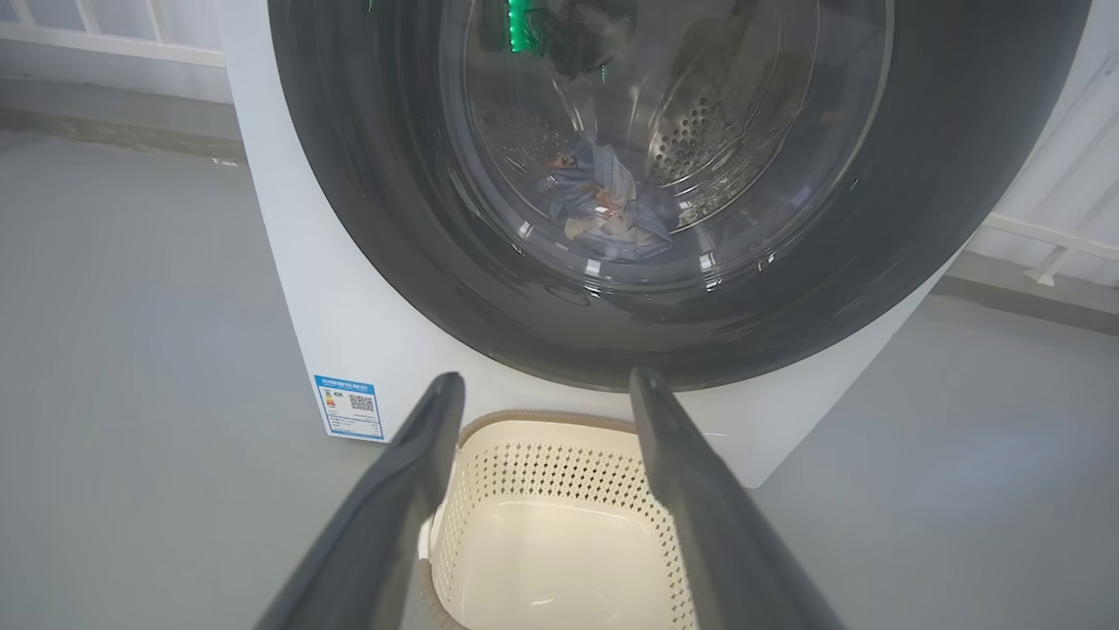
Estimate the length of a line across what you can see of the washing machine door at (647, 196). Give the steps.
True size: about 45.3 cm
Opposite edges: (326, 196), (1000, 196)
Size in pixels = 1000 - 326 = 674 px
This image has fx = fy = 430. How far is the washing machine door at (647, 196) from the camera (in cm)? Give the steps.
Distance = focal length * true size / size in pixels = 430 * 45.3 / 674 = 28.9 cm
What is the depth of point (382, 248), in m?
0.32
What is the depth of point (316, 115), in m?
0.27
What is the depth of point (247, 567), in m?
0.39
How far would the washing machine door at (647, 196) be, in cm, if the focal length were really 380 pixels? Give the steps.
Distance = focal length * true size / size in pixels = 380 * 45.3 / 674 = 25.5 cm
